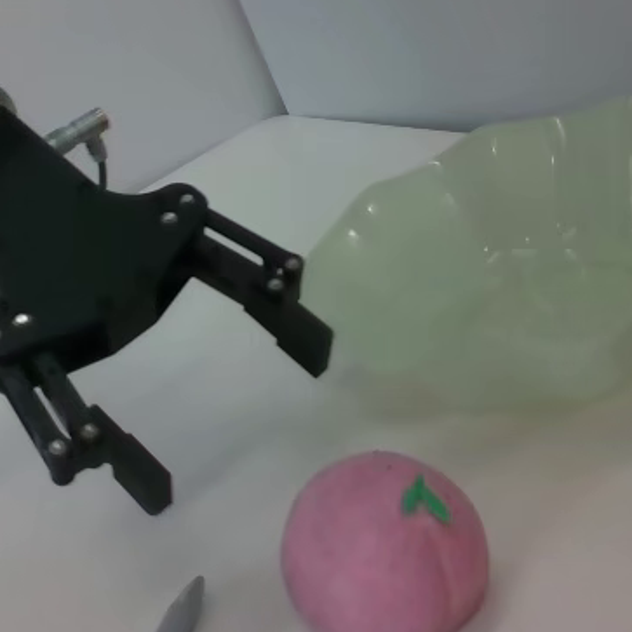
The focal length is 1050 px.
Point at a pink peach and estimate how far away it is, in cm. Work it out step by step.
Location: (383, 552)
Edge pixels: (305, 618), (462, 491)
Apparent size = √((462 - 305)² + (618 - 491)²) = 202 px
Physical size ≈ 6.6 cm
Depth = focal length × physical size / apparent size = 1050 × 6.6 / 202 = 34.3 cm
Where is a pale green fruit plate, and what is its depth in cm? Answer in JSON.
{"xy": [537, 268], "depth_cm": 51.7}
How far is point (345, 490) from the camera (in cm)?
34.8
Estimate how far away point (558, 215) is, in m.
0.530
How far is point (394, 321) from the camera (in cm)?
50.7
